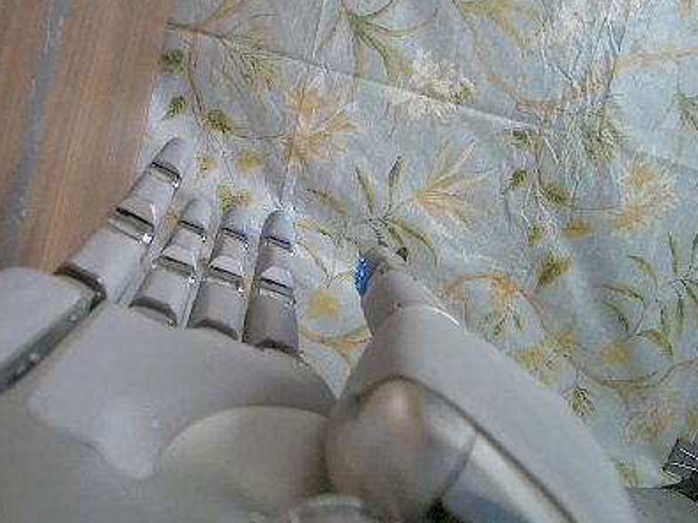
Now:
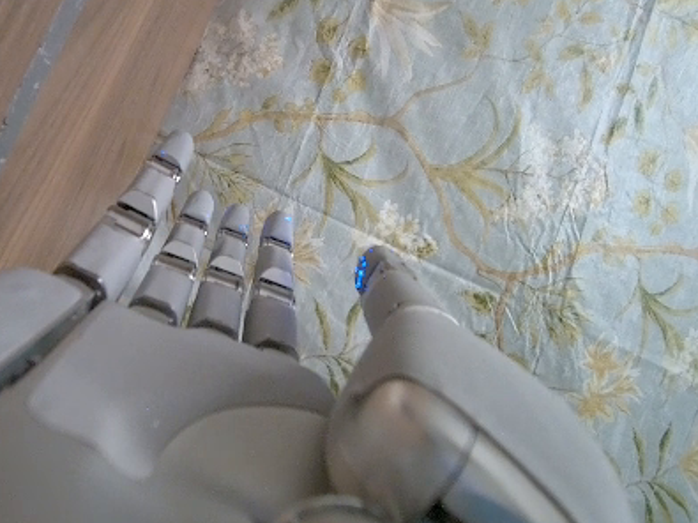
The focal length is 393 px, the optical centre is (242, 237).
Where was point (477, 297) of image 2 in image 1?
[517, 134]
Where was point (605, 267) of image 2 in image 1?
[643, 78]
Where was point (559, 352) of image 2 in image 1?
[598, 173]
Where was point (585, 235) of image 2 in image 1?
[624, 48]
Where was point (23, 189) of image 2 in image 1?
[78, 69]
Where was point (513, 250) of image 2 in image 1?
[551, 77]
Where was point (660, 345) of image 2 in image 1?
[696, 149]
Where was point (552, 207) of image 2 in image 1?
[589, 23]
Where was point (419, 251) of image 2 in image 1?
[457, 97]
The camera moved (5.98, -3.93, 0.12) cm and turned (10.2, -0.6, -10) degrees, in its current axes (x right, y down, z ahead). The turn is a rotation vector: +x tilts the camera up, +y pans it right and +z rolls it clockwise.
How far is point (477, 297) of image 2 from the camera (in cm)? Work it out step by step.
In image 1: (517, 134)
Lens distortion: small, but non-square pixels can throw off triangulation
Depth by eye ≈ 48.7 cm
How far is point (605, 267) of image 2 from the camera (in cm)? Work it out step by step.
In image 1: (643, 78)
Lens distortion: small, but non-square pixels can throw off triangulation
Depth by eye ≈ 49.0 cm
